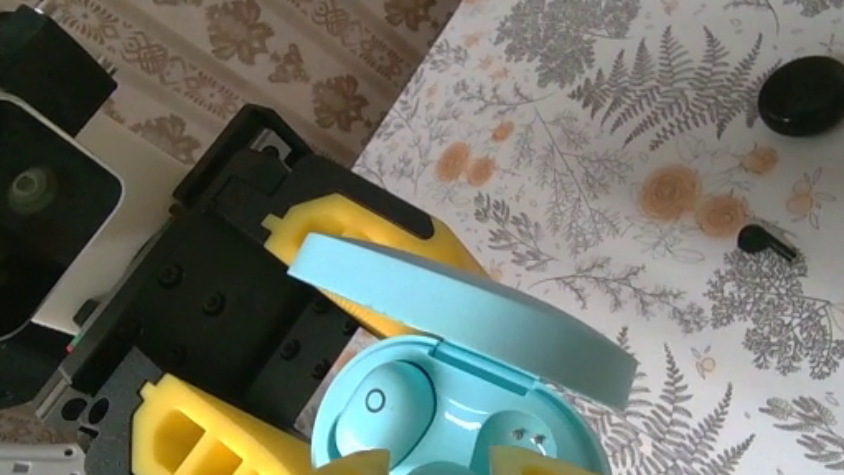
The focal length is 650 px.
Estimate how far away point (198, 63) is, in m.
0.653
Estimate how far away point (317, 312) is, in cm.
18.0
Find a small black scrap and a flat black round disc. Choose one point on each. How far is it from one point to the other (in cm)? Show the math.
Small black scrap: at (765, 241), depth ~ 35.2 cm
Flat black round disc: at (806, 96), depth ~ 35.7 cm
Difference across the image ~ 8.5 cm
Depth difference = 35.7 - 35.2 = 0.5 cm
Total distance = sqrt(difference across the image**2 + depth difference**2) = sqrt(8.5**2 + 0.5**2) = 8.5 cm
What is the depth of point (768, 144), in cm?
38.2
